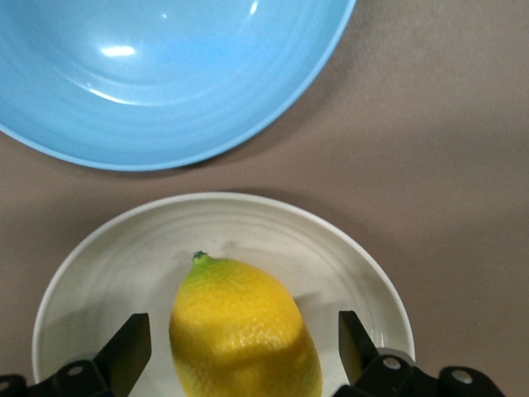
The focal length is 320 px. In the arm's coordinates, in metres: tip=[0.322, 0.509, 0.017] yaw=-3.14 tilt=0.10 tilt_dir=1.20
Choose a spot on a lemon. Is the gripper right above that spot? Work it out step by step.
Lemon: pixel (244, 332)
Going straight down, the gripper lands at: (245, 316)
Offset right in the image ≈ 0.003 m
Offset up in the image ≈ 0.015 m (measured in the arm's xy plane; from this camera angle, the point appears below the landing spot)
Image right, in the arm's axes = (cos(yaw), sin(yaw)) = (cos(-3.14), sin(-3.14)) = (-1.000, -0.002)
Image up, in the arm's axes = (-sin(yaw), cos(yaw)) = (0.002, -1.000)
Move = offset right × image right + offset up × image up = 0.003 × (-1.000, -0.002) + 0.015 × (0.002, -1.000) = (-0.003, -0.015) m
Target = tip + move = (0.322, 0.509) + (-0.003, -0.015) = (0.319, 0.494) m
Distance to move = √((-0.003)² + (-0.015)²) = 0.015 m
Lined up (within 0.02 m)? 0.015 < 0.02, so yes
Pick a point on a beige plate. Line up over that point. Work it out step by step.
Beige plate: pixel (355, 265)
Going straight down, the gripper lands at: (245, 316)
Offset right in the image ≈ 0.054 m
Offset up in the image ≈ 0.028 m
Image right, in the arm's axes = (cos(yaw), sin(yaw)) = (cos(-3.14), sin(-3.14)) = (-1.000, -0.002)
Image up, in the arm's axes = (-sin(yaw), cos(yaw)) = (0.002, -1.000)
Move = offset right × image right + offset up × image up = 0.054 × (-1.000, -0.002) + 0.028 × (0.002, -1.000) = (-0.054, -0.028) m
Target = tip + move = (0.322, 0.509) + (-0.054, -0.028) = (0.268, 0.481) m
Distance to move = √((-0.054)² + (-0.028)²) = 0.061 m
Already lined up (within 0.02 m)? 0.061 ≥ 0.02, so no
